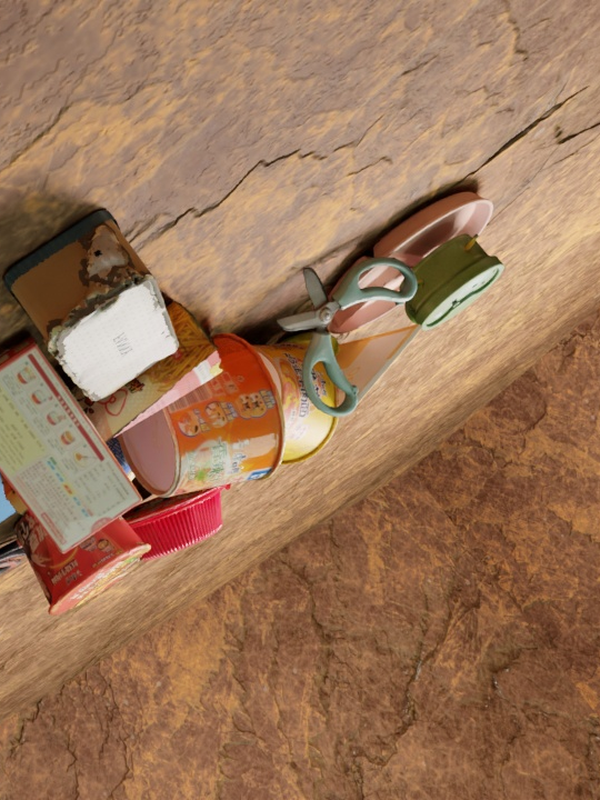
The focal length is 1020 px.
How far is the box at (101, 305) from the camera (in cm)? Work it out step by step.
Opposite edges: (49, 239), (139, 375)
True span across the line of sight ~ 11.7 cm
Span in the image = sqrt((139 - 49)**2 + (375 - 239)**2) = 163 px
Depth = focal length * true span / span in the image = 1020 * 11.7 / 163 = 73.2 cm
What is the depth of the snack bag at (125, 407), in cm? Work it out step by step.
Opposite edges: (198, 323), (22, 513)
True span across the line of sight ~ 21.8 cm
Span in the image = sqrt((198 - 22)**2 + (513 - 323)**2) = 259 px
Depth = focal length * true span / span in the image = 1020 * 21.8 / 259 = 85.9 cm
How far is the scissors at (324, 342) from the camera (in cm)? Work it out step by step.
Opposite edges: (396, 258), (316, 408)
True span across the line of sight ~ 17.6 cm
Span in the image = sqrt((396 - 316)**2 + (408 - 258)**2) = 170 px
Depth = focal length * true span / span in the image = 1020 * 17.6 / 170 = 105.6 cm
